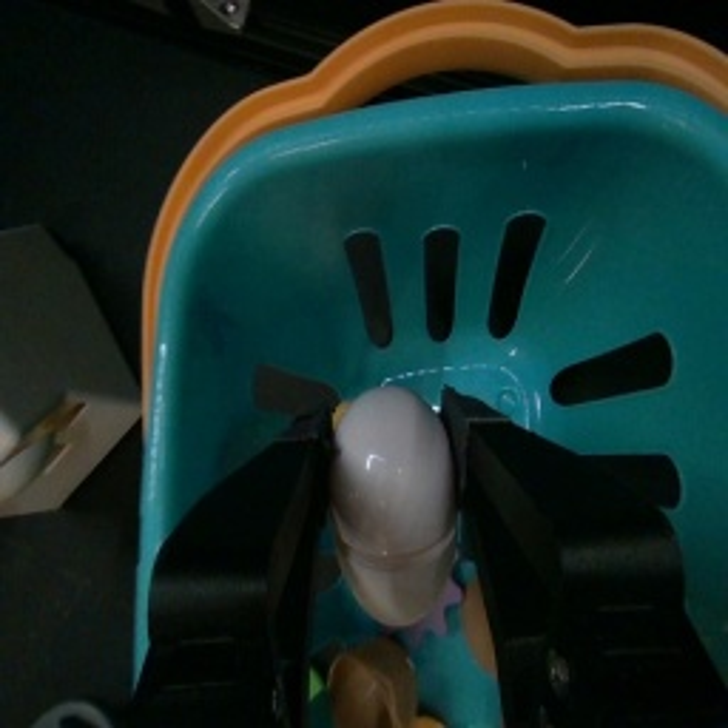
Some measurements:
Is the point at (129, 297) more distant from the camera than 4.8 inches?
yep
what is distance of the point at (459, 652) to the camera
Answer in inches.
9.0 inches
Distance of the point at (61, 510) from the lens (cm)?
26.5 centimetres
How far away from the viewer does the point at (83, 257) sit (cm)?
25.9 centimetres
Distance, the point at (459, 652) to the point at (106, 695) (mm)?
198 millimetres
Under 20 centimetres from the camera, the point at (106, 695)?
nope
